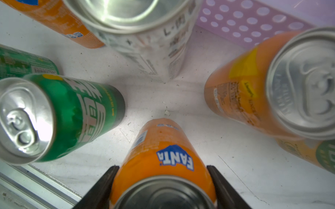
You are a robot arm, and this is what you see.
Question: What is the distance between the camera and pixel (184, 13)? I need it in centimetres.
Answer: 5 centimetres

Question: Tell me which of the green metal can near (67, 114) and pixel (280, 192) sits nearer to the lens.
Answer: the green metal can near (67, 114)

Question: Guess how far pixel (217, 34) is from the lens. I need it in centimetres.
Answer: 18 centimetres

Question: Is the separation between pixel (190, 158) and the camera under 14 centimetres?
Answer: yep

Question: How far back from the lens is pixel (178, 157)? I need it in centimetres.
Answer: 7 centimetres

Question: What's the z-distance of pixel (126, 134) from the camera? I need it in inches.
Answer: 8 inches

